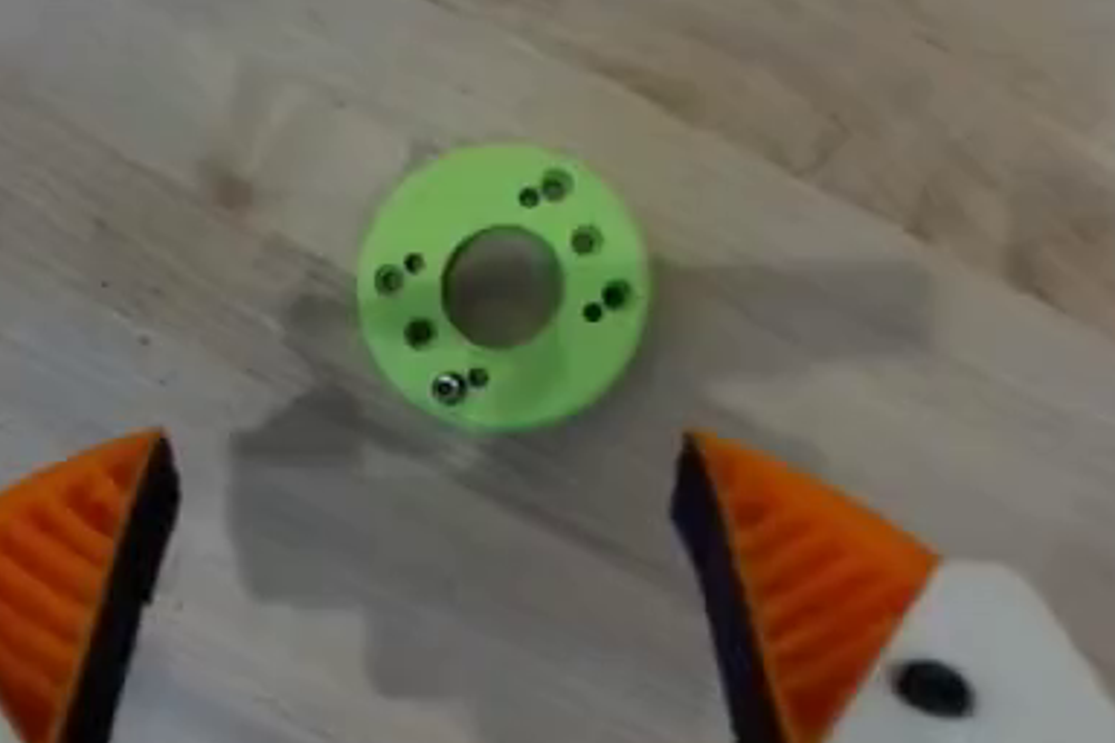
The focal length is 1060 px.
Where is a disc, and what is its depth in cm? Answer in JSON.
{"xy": [500, 285], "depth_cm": 34.1}
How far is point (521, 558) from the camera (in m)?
0.35
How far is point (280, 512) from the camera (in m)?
0.35
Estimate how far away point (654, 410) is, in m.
0.35
